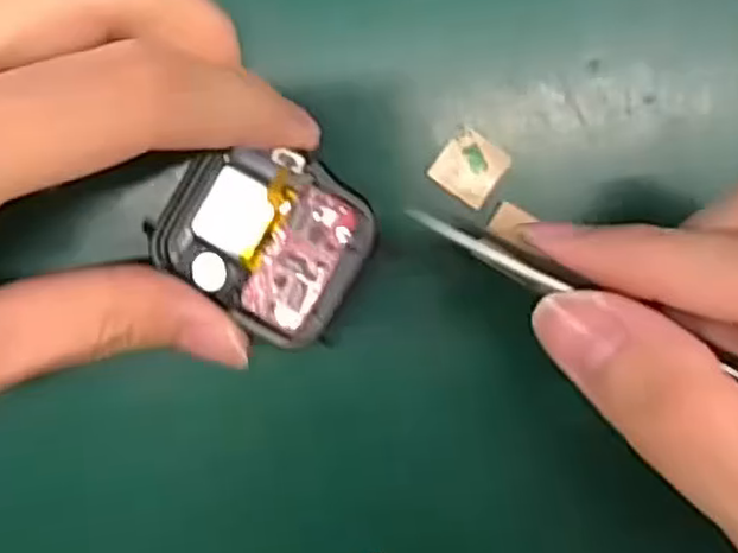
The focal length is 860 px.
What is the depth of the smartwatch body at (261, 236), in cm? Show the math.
Edge pixels: (180, 179), (349, 293)
Physical size ≈ 4.4 cm
Apparent size = √((349 − 180)² + (293 − 179)²) = 204 px
Distance = focal length × physical size ÷ apparent size = 860 × 4.4 ÷ 204 = 18.5 cm
